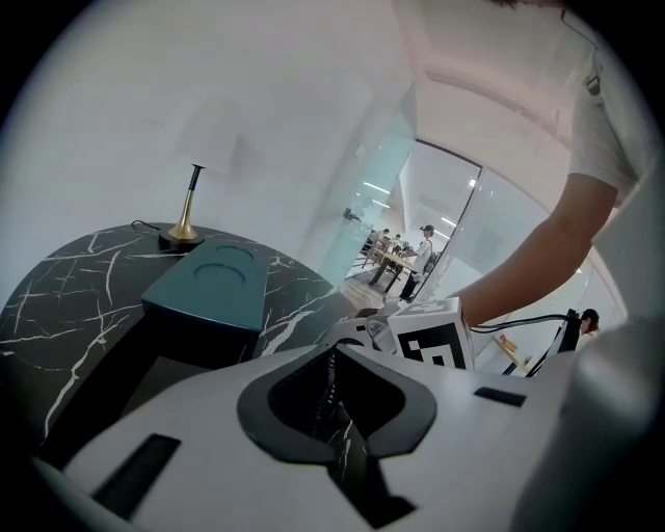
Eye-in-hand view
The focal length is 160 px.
Input: If I'm looking through this camera, how far away is point [407, 345]? Give it in m. Round it. Use a full sentence.
Output: From where the picture was taken, point [407, 345] is about 0.12 m away.
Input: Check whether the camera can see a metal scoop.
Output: No
Input: I'd like the distance from the camera to point [444, 152]. Give it in m. Round it. Use a full sentence.
Output: Relative to the camera, point [444, 152] sits at a depth of 1.43 m.
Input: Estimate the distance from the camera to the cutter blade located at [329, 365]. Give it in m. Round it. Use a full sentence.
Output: The camera can't see the cutter blade from here.
Input: Depth reading at the teal container located at [213, 283]? Give it in m. Round it. Use a full sentence.
Output: From the viewpoint of this photo, the teal container located at [213, 283] is 0.20 m away.
